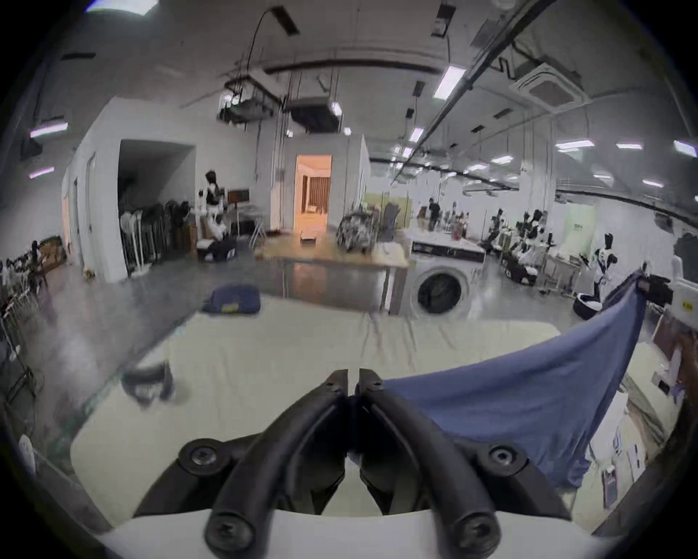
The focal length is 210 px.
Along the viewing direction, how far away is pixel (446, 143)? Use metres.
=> ~6.107 metres
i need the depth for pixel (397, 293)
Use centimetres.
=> ~148.8 centimetres
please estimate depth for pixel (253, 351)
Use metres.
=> ~0.624 metres
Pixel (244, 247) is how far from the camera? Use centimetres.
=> ~405.4 centimetres
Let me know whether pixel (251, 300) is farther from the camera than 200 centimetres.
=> no
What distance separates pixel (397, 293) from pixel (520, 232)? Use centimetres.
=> ~456.9 centimetres
